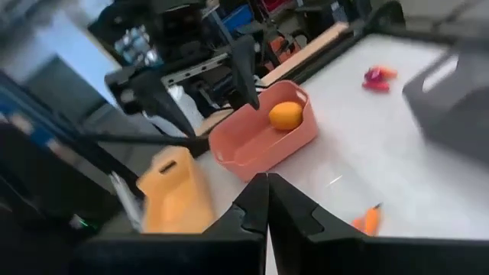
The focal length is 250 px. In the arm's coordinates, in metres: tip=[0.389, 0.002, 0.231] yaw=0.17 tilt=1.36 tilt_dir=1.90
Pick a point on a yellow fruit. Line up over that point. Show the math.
Yellow fruit: at (286, 113)
Where the gripper would land: below the image
Error right in the image ≈ -0.042 m
Error up in the image ≈ 0.346 m
Image right, in the arm's axes = (cos(yaw), sin(yaw)) = (cos(0.17), sin(0.17)) = (0.986, 0.169)
Image up, in the arm's axes = (-sin(yaw), cos(yaw)) = (-0.169, 0.986)
Move = error right × image right + error up × image up = -0.042 × (0.986, 0.169) + 0.346 × (-0.169, 0.986) = (-0.100, 0.334) m
Target = tip + move = (0.389, 0.002) + (-0.100, 0.334) = (0.289, 0.336) m
Length of the move = √((-0.100)² + 0.334²) = 0.349 m
Already lined up (within 0.02 m)? 0.349 ≥ 0.02, so no
